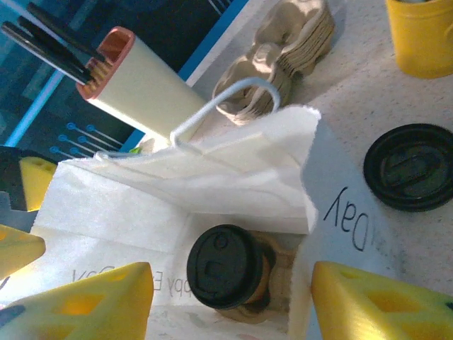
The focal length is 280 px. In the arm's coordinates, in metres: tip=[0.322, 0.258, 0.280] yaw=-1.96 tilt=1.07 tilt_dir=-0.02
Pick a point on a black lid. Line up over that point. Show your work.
Black lid: pixel (408, 166)
Going straight down, the gripper lands at: (372, 307)
Gap right in the picture ≈ 0.071 m
Gap up in the picture ≈ 0.132 m
Picture right, in the arm's axes = (cos(yaw), sin(yaw)) = (cos(-1.96), sin(-1.96)) = (-0.379, -0.925)
Picture up, in the arm's axes = (-sin(yaw), cos(yaw)) = (0.925, -0.379)
Move = gap right × picture right + gap up × picture up = 0.071 × (-0.379, -0.925) + 0.132 × (0.925, -0.379) = (0.095, -0.116) m
Target = tip + move = (0.322, 0.258) + (0.095, -0.116) = (0.417, 0.142) m
Length of the move = √(0.095² + (-0.116)²) = 0.150 m
Lined up to begin with (within 0.02 m)? 0.150 ≥ 0.02, so no
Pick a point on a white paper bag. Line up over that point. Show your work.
White paper bag: pixel (112, 212)
Going straight down, the gripper lands at: (372, 307)
Gap right in the picture ≈ -0.146 m
Gap up in the picture ≈ 0.068 m
Picture right, in the arm's axes = (cos(yaw), sin(yaw)) = (cos(-1.96), sin(-1.96)) = (-0.379, -0.925)
Picture up, in the arm's axes = (-sin(yaw), cos(yaw)) = (0.925, -0.379)
Move = gap right × picture right + gap up × picture up = -0.146 × (-0.379, -0.925) + 0.068 × (0.925, -0.379) = (0.118, 0.109) m
Target = tip + move = (0.322, 0.258) + (0.118, 0.109) = (0.440, 0.367) m
Length of the move = √(0.118² + 0.109²) = 0.161 m
Lined up to begin with (within 0.02 m)? 0.161 ≥ 0.02, so no
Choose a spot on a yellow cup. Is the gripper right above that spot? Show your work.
Yellow cup: pixel (420, 26)
Going straight down, the gripper lands at: (372, 307)
Gap right in the picture ≈ 0.121 m
Gap up in the picture ≈ 0.251 m
Picture right, in the arm's axes = (cos(yaw), sin(yaw)) = (cos(-1.96), sin(-1.96)) = (-0.379, -0.925)
Picture up, in the arm's axes = (-sin(yaw), cos(yaw)) = (0.925, -0.379)
Move = gap right × picture right + gap up × picture up = 0.121 × (-0.379, -0.925) + 0.251 × (0.925, -0.379) = (0.186, -0.207) m
Target = tip + move = (0.322, 0.258) + (0.186, -0.207) = (0.508, 0.051) m
Length of the move = √(0.186² + (-0.207)²) = 0.278 m
Lined up (within 0.02 m)? 0.278 ≥ 0.02, so no
